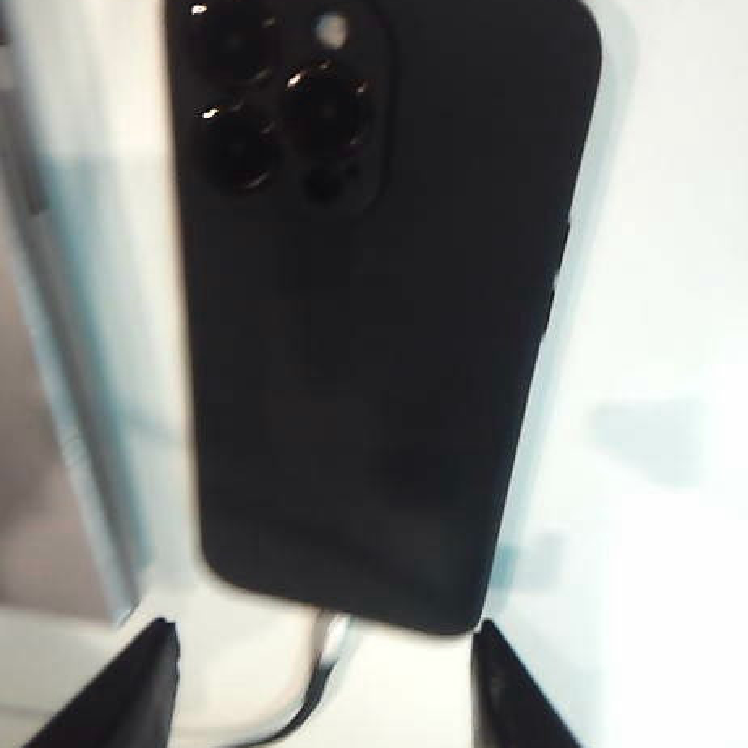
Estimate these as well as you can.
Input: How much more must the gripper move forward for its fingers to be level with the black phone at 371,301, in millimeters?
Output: 74 millimeters
